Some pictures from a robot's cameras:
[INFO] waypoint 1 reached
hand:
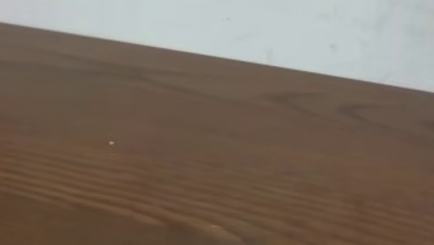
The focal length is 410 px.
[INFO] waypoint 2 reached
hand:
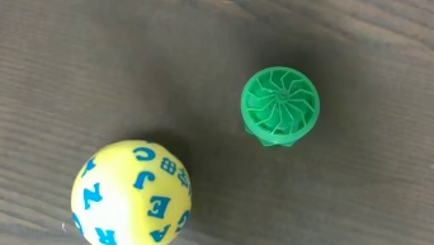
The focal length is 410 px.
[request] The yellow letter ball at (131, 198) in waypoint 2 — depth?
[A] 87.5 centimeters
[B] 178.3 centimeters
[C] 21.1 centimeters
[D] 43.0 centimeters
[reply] [C]
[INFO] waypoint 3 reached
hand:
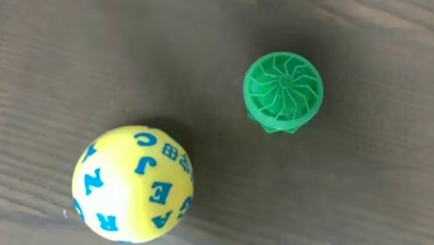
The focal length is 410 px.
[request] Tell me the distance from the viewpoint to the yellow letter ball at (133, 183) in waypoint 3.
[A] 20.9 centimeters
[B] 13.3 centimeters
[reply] [A]
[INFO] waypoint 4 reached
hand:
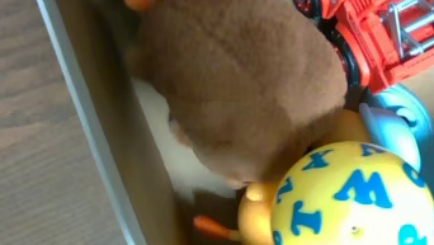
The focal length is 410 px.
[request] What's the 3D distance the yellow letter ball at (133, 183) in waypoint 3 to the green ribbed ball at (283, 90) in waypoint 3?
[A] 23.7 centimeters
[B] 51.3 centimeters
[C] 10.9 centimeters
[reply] [C]
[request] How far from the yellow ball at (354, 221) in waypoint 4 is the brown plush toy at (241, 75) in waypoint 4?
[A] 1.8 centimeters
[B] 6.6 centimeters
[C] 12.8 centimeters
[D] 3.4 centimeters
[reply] [B]
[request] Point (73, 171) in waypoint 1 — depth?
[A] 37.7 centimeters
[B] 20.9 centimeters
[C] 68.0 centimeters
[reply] [A]
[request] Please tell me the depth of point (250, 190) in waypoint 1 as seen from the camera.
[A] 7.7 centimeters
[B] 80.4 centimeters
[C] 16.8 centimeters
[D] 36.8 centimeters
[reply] [D]
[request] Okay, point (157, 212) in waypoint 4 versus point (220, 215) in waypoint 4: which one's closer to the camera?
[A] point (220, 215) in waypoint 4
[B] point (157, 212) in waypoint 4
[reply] [B]
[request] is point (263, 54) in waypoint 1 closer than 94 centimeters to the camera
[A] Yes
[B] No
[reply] [A]
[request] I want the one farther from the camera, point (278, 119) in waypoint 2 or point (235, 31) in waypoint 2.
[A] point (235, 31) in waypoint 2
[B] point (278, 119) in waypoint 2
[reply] [A]
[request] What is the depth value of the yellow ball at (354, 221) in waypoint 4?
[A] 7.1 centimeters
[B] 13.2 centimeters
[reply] [B]
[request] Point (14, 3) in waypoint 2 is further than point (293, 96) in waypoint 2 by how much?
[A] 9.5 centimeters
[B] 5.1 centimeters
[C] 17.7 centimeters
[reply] [B]
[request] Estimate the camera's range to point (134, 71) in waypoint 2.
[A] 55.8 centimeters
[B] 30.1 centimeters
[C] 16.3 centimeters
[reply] [B]
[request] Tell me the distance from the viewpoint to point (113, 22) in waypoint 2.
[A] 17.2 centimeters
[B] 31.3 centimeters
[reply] [B]
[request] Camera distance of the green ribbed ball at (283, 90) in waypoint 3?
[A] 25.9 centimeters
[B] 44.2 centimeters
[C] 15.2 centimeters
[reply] [A]
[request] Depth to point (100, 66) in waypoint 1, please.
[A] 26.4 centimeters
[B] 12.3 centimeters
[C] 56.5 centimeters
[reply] [C]
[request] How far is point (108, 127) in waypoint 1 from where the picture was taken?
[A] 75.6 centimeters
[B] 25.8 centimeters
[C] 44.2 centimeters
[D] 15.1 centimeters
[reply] [C]
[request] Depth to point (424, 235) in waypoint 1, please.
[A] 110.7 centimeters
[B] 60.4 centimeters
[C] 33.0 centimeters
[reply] [C]
